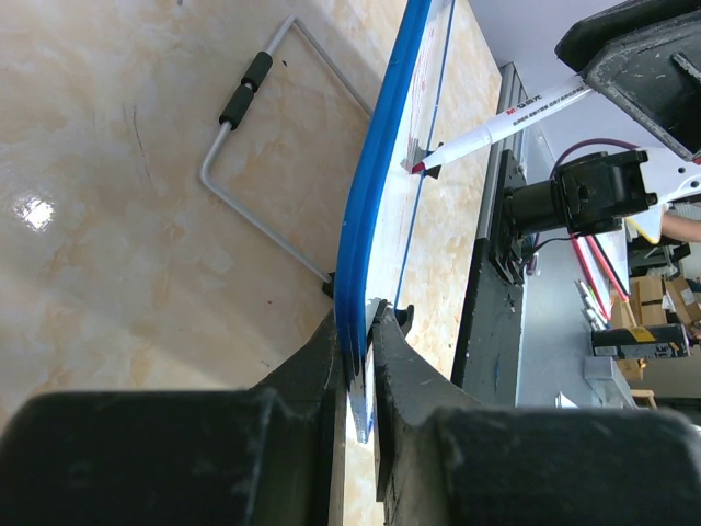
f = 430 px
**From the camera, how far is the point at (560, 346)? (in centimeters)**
66.0 cm or so.

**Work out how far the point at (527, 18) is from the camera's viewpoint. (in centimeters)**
Roughly 64.5 cm.

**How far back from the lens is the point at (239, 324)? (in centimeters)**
Maybe 21.9 cm.

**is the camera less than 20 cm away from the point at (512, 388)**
No

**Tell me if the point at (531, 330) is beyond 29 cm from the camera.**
Yes

